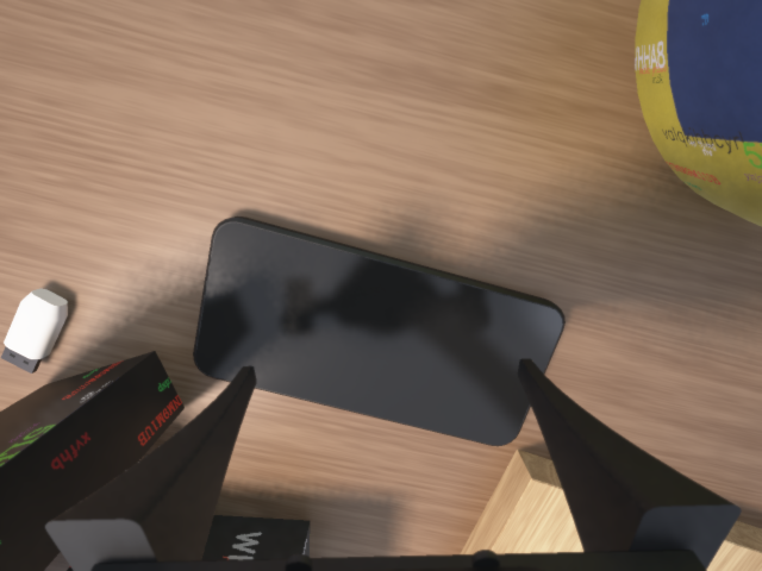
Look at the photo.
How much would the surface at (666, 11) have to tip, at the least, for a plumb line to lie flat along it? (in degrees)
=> approx. 14°
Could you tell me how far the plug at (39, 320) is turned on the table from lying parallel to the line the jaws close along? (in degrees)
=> approx. 55°
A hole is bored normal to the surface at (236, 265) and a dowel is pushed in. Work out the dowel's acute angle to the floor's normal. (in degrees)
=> approx. 0°
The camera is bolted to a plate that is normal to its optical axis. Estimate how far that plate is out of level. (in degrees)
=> approx. 15°
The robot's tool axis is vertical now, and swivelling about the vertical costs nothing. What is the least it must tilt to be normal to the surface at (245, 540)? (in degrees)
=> approx. 90°
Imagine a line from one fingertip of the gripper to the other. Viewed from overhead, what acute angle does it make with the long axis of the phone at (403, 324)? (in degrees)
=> approx. 17°
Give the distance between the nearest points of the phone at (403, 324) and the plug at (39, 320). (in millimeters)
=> approx. 57 mm
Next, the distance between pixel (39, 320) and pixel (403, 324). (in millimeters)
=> approx. 152 mm
